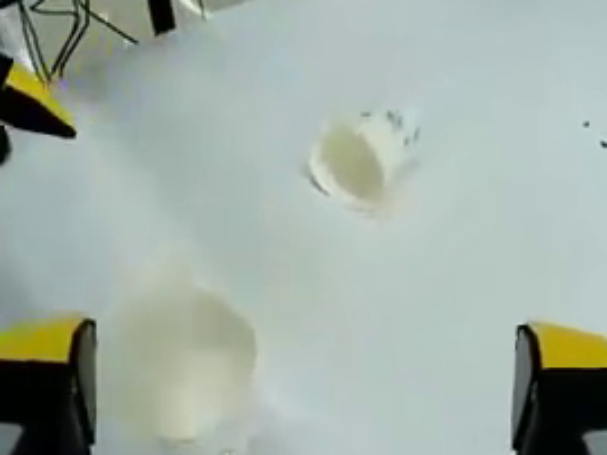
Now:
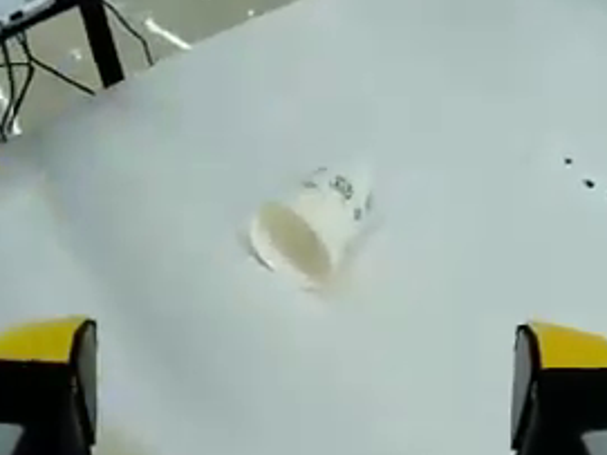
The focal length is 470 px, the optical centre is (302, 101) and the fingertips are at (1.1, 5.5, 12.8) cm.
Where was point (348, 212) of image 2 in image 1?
[399, 141]
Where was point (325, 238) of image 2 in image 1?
[382, 160]
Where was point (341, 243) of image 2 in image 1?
[393, 168]
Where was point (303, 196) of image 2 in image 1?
[360, 123]
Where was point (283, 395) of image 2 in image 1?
[338, 302]
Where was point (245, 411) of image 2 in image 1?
[303, 315]
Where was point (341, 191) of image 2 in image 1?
[393, 122]
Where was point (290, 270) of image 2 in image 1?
[343, 194]
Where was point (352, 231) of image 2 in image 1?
[402, 159]
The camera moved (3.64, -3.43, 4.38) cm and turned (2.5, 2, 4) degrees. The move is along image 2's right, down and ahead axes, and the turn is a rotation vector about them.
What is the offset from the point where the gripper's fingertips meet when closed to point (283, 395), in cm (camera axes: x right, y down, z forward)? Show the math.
In image 1: (338, 302)
Lens distortion: too large to triangulate
Depth by eye ≈ 24.9 cm
Right of the camera ≈ -1.2 cm
Down from the camera ≈ 18.1 cm
Offset = (right, down, depth) − fingertips = (-1.2, 18.1, 24.9) − (1.1, 5.5, 12.8) = (-2.3, 12.6, 12.1) cm
If I closed now, would that point be between the fingertips? no
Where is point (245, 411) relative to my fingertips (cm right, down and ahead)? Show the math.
In image 1: (303, 315)
Lens distortion: too large to triangulate
Depth by eye ≈ 24.1 cm
Right of the camera ≈ -3.5 cm
Down from the camera ≈ 19.0 cm
Offset = (right, down, depth) − fingertips = (-3.5, 19.0, 24.1) − (1.1, 5.5, 12.8) = (-4.6, 13.5, 11.3) cm
If I closed now, would that point be between the fingertips? no
